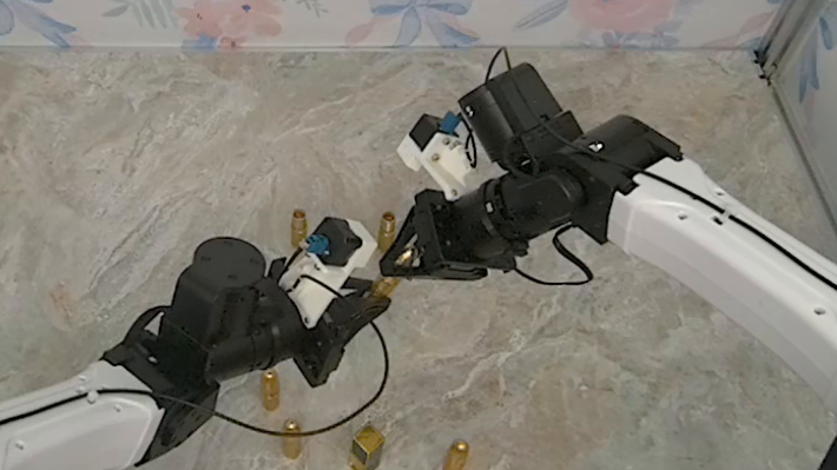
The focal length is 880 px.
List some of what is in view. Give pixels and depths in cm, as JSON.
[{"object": "gold square lipstick", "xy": [367, 447], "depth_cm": 82.5}]
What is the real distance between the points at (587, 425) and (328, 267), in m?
0.383
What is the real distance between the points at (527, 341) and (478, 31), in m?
0.471
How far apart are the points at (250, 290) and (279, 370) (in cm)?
30.6
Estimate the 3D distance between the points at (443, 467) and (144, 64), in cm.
66.6
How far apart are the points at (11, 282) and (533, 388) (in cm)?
59.0
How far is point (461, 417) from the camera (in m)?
0.908
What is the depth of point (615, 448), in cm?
89.1
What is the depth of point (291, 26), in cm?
123.8
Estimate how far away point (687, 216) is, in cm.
55.4
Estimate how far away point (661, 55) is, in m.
1.240
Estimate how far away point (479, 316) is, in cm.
98.6
